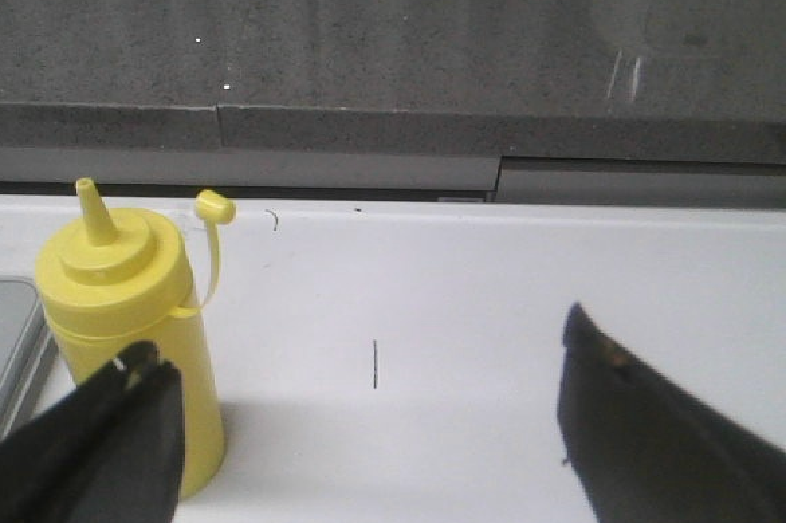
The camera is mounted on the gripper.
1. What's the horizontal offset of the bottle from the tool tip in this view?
left by 98 mm
